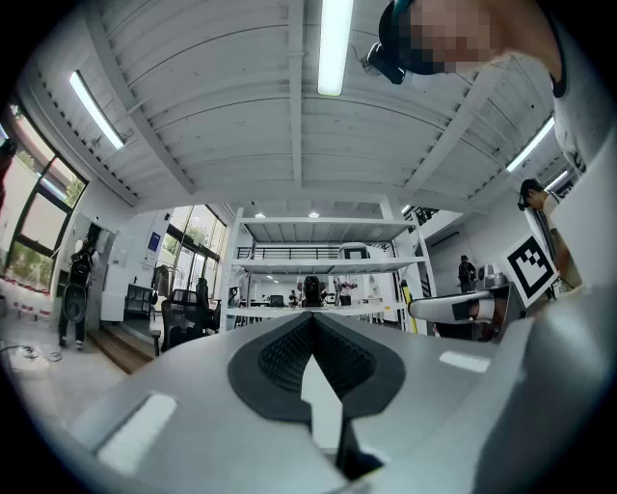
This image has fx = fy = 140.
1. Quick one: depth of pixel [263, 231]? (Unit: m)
1.56m
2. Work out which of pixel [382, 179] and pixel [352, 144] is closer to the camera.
pixel [352, 144]
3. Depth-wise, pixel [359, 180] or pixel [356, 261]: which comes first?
pixel [356, 261]
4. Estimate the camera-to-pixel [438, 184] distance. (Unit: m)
2.10m
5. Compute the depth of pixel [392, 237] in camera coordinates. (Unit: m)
1.83m
